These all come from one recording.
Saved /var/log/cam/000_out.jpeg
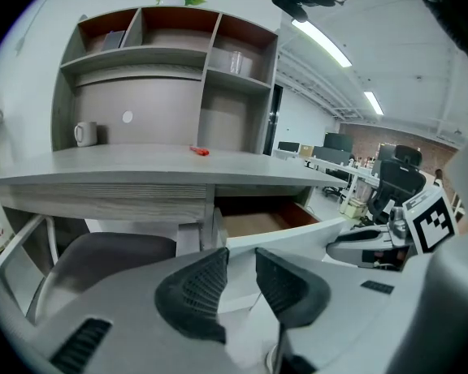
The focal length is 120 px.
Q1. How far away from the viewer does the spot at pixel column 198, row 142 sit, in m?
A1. about 0.497m

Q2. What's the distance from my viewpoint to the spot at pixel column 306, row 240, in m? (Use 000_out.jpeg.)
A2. about 0.127m

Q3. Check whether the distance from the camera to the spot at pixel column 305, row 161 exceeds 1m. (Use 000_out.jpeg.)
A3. yes

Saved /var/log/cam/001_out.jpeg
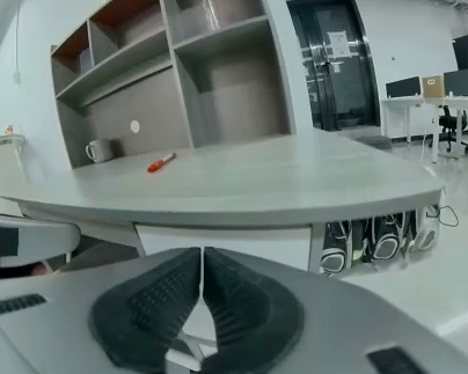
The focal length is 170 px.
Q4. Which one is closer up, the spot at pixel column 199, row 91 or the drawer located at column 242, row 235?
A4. the drawer located at column 242, row 235

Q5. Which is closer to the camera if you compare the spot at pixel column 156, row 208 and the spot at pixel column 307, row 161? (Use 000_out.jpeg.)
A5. the spot at pixel column 156, row 208

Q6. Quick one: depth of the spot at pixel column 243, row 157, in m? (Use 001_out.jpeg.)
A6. about 0.257m

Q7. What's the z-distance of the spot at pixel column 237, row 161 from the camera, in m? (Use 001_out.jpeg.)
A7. about 0.241m

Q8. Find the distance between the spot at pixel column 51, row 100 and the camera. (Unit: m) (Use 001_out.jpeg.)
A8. about 0.612m

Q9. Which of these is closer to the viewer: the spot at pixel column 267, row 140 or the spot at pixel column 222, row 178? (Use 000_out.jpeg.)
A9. the spot at pixel column 222, row 178

